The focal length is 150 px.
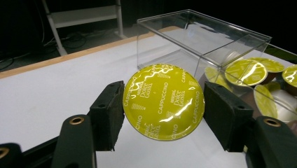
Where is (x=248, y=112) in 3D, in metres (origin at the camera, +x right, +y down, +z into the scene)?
(0.046, 0.013, 0.070)

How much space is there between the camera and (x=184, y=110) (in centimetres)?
9.1

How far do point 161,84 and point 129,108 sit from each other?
0.02 metres

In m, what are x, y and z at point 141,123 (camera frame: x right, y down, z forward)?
(-0.004, 0.023, 0.089)

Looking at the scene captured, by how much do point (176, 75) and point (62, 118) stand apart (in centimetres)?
27.3

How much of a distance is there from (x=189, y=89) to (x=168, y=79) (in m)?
0.01

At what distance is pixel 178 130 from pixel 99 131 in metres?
0.04

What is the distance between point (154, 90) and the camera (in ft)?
0.31

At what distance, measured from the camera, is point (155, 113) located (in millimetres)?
90

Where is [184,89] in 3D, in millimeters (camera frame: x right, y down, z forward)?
(22, 3, 95)

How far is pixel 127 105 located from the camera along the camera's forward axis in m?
0.09

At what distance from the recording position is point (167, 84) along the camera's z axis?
96 mm

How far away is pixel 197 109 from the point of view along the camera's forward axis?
0.302 feet

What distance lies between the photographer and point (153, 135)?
0.09 metres

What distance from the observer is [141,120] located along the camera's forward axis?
0.09 m

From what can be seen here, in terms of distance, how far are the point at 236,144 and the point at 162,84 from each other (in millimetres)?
50

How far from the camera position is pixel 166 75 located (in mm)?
100
